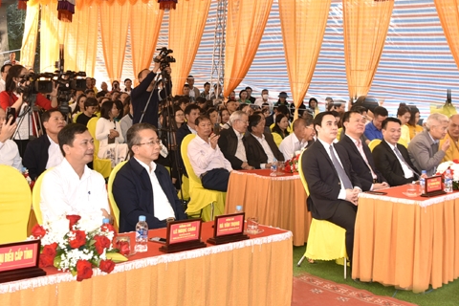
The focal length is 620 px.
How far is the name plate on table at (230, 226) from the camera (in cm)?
306.4
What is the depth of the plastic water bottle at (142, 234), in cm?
289.8
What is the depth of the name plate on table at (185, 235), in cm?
289.1
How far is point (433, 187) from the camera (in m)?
4.539
